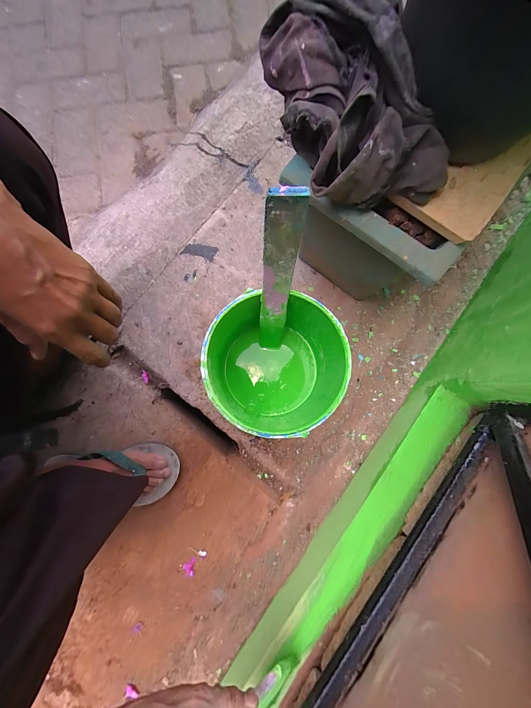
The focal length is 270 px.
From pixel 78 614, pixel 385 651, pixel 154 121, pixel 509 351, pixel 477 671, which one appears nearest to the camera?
pixel 477 671

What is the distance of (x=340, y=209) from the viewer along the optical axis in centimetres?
31.6

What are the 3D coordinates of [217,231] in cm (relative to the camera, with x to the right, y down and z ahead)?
(-10.5, -26.5, 56.6)

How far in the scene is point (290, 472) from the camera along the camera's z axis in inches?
19.66

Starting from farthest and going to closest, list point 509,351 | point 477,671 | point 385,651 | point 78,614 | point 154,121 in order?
point 154,121
point 78,614
point 509,351
point 385,651
point 477,671

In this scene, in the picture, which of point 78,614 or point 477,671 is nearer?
point 477,671

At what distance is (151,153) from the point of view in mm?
728

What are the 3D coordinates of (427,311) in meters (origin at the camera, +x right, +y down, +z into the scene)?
(0.322, -0.087, 0.546)

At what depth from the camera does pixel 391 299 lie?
548 millimetres

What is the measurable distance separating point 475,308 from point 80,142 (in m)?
1.074

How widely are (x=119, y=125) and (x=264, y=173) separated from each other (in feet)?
1.669

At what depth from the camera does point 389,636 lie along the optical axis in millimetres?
312

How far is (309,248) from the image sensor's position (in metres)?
0.502

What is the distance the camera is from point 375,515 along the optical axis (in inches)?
16.63

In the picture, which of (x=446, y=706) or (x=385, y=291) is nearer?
(x=446, y=706)

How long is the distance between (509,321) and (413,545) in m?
0.333

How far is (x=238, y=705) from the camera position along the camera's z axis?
0.885ft

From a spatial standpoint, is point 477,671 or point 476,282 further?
point 476,282

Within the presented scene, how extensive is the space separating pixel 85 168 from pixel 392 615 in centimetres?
112.6

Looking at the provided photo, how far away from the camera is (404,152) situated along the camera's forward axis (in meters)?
0.265

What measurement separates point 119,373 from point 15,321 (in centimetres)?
35.0

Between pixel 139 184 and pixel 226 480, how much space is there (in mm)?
741

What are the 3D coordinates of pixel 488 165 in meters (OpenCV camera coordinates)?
(0.268, -0.228, 0.327)
